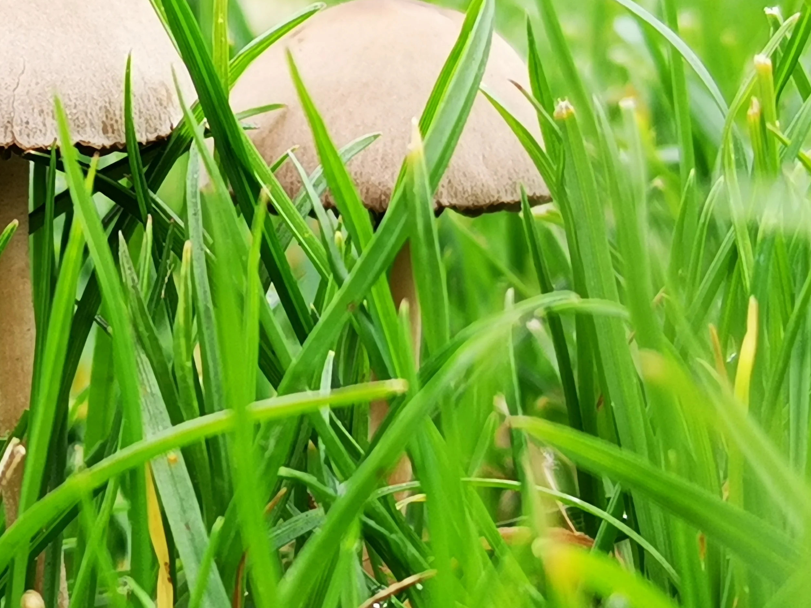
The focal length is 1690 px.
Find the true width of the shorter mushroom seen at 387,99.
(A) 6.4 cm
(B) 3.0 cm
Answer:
(B) 3.0 cm
